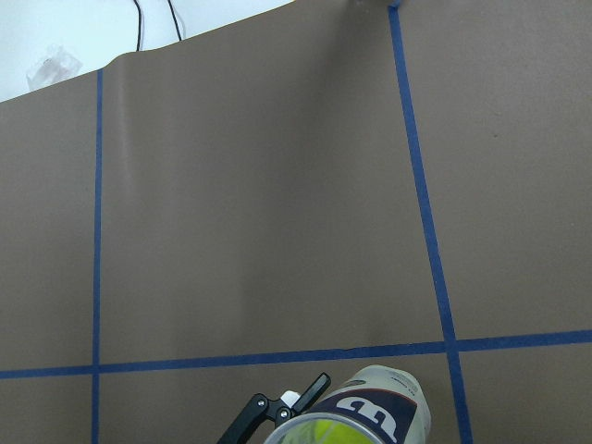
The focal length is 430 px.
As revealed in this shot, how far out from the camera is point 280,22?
0.507 m

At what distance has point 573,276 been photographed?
1.182 ft

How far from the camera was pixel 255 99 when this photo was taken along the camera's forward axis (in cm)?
50.0

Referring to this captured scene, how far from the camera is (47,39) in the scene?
80.1 centimetres

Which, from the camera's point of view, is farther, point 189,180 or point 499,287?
point 189,180

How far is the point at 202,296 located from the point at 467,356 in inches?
10.92

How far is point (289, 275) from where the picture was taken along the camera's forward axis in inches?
17.58

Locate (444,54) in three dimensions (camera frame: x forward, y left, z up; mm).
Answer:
(433, -151, 169)

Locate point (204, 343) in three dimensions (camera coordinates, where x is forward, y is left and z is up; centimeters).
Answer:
(46.5, 9.9, -13.4)

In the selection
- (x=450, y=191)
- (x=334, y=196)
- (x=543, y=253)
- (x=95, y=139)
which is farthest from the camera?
(x=95, y=139)

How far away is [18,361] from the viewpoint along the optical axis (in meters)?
0.549

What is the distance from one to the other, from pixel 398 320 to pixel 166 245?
27.7 centimetres

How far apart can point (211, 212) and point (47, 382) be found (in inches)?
11.79

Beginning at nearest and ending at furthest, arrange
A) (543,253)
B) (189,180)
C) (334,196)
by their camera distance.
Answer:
(543,253)
(334,196)
(189,180)

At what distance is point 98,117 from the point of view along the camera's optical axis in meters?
0.579

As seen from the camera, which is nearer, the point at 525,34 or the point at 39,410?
the point at 525,34

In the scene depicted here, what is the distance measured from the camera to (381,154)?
43.6 cm

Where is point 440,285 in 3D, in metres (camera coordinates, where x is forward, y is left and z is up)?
(0.394, -0.133, -0.060)

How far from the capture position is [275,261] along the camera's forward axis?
0.454 m

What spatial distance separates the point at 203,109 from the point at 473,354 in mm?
398

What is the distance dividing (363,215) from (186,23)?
1.576 ft

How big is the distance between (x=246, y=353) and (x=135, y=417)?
15.4cm

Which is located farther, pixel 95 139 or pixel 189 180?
pixel 95 139
